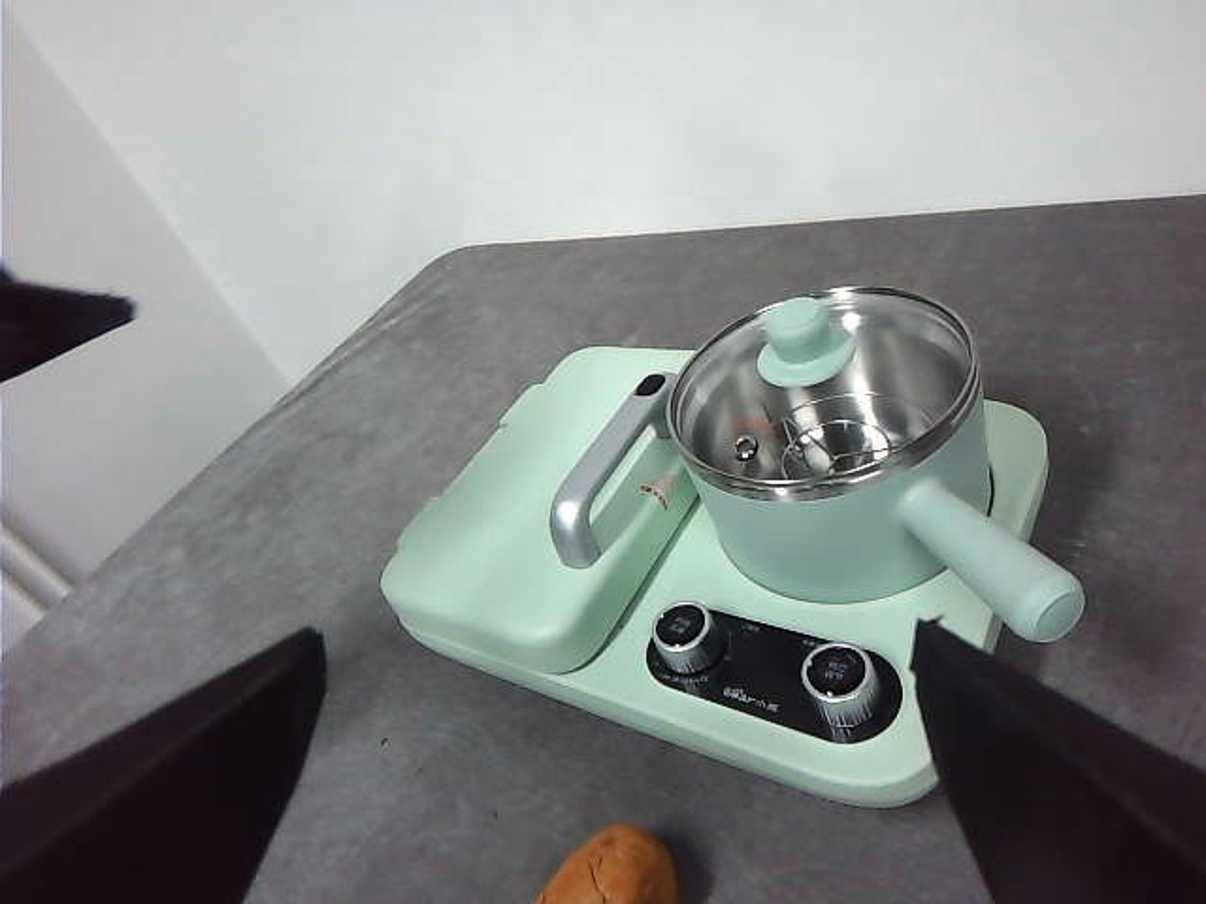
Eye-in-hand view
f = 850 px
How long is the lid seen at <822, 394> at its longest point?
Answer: It's 15.0cm long.
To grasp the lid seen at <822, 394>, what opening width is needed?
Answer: Roughly 9.6cm.
